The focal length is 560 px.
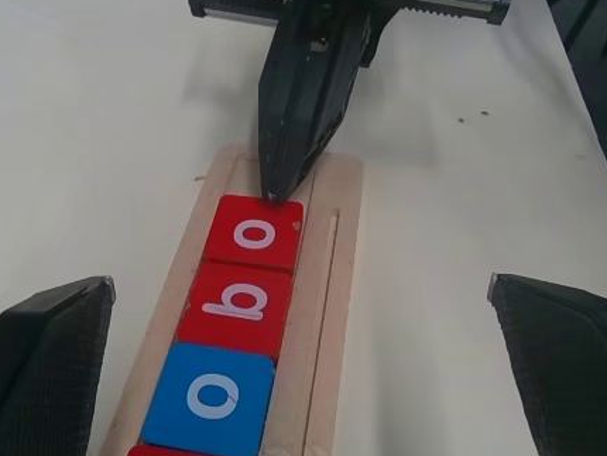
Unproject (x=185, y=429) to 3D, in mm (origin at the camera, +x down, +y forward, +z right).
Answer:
(49, 131, -29)

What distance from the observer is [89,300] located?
0.088m

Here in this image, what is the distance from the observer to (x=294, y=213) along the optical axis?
0.187 meters

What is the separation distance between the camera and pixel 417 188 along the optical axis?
22.5 centimetres

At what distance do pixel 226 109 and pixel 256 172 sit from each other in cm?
5.5

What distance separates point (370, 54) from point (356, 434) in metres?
0.157

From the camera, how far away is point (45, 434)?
0.070m

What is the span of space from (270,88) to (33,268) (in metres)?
0.107

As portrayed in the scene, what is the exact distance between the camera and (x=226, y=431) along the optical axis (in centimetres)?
13.2

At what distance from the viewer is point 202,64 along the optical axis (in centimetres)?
27.7

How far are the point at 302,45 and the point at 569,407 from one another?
15.5 cm

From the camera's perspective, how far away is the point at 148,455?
0.127 meters

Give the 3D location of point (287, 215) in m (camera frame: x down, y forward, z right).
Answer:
(-0.004, 0.186, -0.006)

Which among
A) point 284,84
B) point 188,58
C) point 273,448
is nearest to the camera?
point 273,448

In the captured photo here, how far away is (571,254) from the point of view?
8.20 inches

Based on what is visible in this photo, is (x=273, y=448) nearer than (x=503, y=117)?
Yes

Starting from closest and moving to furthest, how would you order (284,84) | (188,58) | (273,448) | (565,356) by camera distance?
(565,356), (273,448), (284,84), (188,58)

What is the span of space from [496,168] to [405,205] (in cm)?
4.7

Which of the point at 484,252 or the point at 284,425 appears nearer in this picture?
the point at 284,425

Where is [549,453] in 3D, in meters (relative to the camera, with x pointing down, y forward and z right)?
(0.035, 0.087, 0.038)

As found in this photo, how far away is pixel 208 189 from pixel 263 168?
0.022 metres

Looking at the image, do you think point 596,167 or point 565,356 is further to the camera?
point 596,167

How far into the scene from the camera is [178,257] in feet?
0.587
